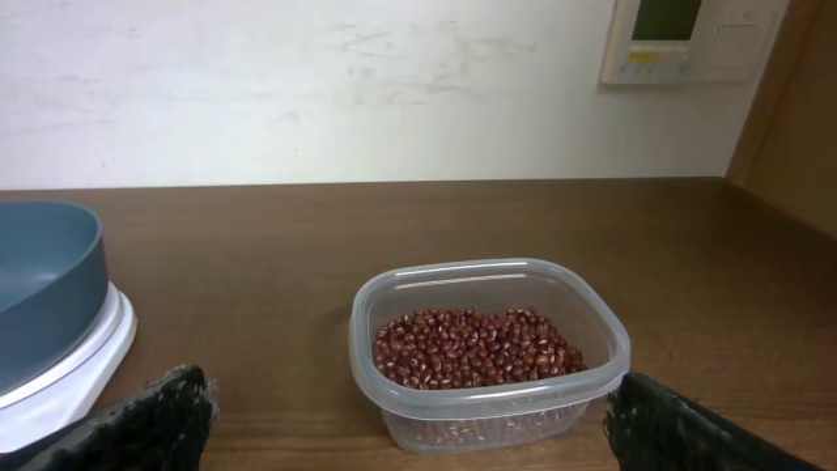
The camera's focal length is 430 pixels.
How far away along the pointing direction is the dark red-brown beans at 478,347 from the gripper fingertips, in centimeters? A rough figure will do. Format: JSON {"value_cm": 15}
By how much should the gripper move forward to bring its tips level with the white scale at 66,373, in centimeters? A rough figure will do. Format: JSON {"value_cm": 14}
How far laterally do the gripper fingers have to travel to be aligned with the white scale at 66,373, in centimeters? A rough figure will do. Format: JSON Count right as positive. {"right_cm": -23}
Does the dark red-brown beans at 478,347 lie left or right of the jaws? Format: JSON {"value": "right"}
